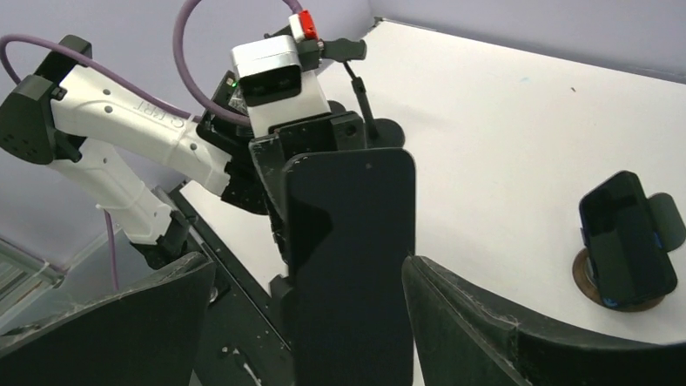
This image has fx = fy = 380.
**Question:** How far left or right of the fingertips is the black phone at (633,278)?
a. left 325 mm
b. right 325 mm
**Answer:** b. right 325 mm

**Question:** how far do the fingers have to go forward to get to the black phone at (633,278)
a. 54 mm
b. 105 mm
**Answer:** b. 105 mm

